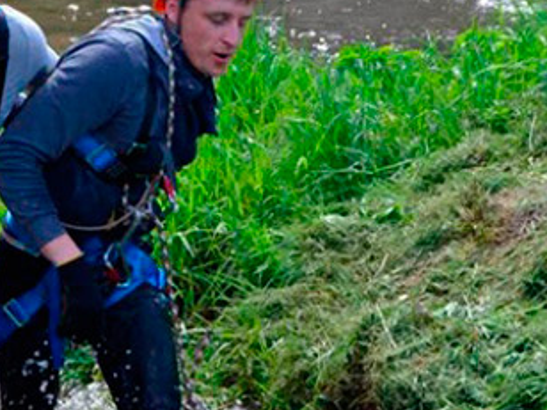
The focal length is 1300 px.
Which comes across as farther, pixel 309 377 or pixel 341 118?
pixel 341 118

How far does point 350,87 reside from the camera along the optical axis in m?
6.01

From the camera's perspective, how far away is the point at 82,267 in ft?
10.8

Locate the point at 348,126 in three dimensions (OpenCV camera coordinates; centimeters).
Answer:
(32, -33, 556)

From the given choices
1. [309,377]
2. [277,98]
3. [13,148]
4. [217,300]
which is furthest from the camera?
[277,98]

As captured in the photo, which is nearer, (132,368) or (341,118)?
(132,368)

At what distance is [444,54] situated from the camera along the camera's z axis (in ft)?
29.5

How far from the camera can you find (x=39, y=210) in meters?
3.23

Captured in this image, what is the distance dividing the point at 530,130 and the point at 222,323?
59.4 inches

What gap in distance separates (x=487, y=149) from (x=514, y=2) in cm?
610

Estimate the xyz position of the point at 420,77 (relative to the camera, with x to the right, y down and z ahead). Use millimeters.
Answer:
(691, -606, 6191)

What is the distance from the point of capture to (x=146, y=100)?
3.34 meters

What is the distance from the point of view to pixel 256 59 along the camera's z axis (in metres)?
6.67

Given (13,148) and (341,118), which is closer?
(13,148)

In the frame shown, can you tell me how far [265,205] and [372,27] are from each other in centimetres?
557

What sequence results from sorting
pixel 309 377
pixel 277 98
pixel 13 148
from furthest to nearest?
pixel 277 98 > pixel 309 377 > pixel 13 148

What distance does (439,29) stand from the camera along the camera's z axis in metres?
10.5

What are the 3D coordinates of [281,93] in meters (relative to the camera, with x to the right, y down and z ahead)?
(0.04, -0.54, 6.26)

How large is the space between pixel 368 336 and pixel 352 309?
0.24 metres

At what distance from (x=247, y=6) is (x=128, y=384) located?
1.05 meters

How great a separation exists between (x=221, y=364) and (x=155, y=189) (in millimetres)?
1250

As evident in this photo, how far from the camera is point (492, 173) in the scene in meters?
4.94

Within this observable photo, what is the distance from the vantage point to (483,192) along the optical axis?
4761mm
